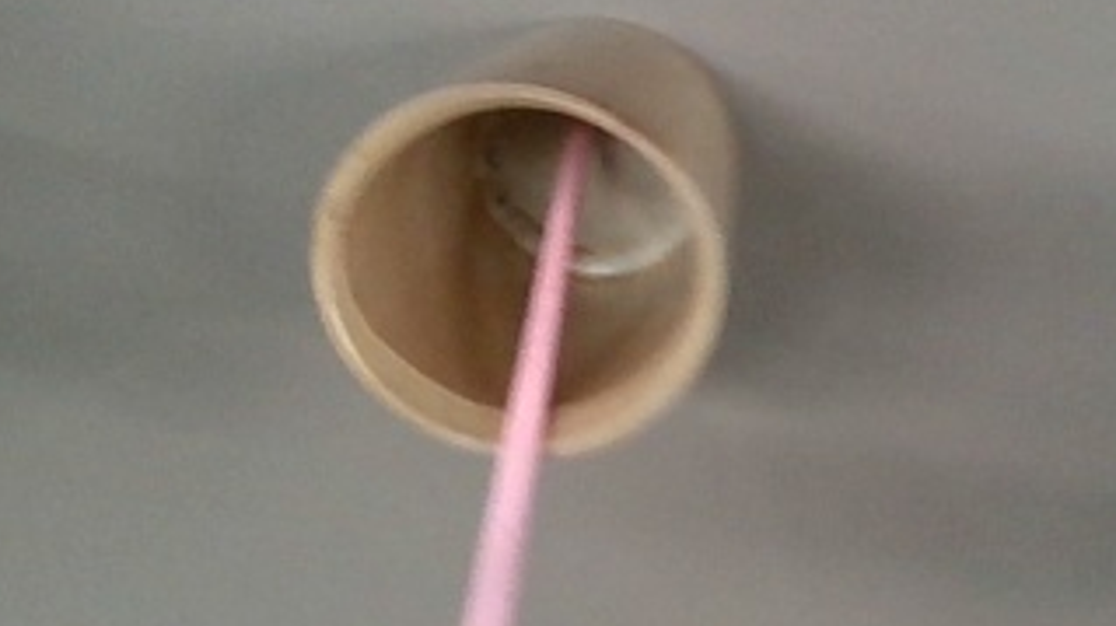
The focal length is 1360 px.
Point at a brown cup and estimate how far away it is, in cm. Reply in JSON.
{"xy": [421, 250], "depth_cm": 32.8}
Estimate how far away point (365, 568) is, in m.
0.441
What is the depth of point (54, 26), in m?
0.388
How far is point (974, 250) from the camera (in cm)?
40.0
